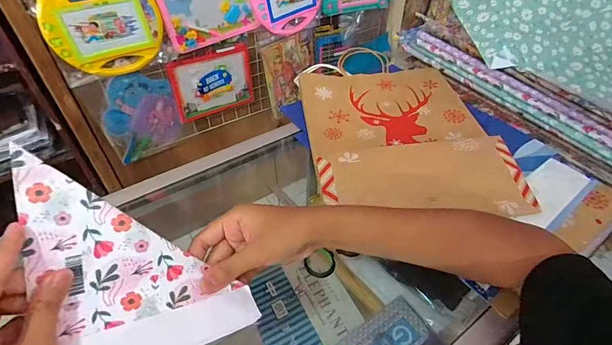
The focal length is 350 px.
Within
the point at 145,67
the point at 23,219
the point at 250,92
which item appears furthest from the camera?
the point at 250,92

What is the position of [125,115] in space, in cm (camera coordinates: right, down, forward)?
(-58.9, -18.8, 118.0)

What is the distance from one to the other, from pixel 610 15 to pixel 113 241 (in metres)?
0.76

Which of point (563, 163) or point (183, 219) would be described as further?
point (183, 219)

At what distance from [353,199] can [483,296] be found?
16.8 centimetres

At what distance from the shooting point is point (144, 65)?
1.10 meters

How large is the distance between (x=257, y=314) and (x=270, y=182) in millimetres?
1176

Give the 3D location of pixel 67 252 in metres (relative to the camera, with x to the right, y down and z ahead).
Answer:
(-0.163, 0.054, 0.253)

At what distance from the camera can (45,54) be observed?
3.186 ft

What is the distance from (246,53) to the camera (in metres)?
1.26

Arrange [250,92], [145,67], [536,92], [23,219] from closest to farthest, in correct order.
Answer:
1. [23,219]
2. [536,92]
3. [145,67]
4. [250,92]

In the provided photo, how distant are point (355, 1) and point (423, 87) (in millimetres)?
905

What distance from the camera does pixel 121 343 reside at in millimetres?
249

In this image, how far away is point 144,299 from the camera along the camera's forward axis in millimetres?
273

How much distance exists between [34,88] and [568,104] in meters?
1.26

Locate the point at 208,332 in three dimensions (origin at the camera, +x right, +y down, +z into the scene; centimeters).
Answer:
(-7.3, 12.1, 27.5)

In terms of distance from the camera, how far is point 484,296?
338 mm

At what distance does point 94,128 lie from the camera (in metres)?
1.17

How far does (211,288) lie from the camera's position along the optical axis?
0.945ft

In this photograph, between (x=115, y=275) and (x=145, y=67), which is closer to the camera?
(x=115, y=275)

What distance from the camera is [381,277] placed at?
0.53m

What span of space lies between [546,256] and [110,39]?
1.12 m
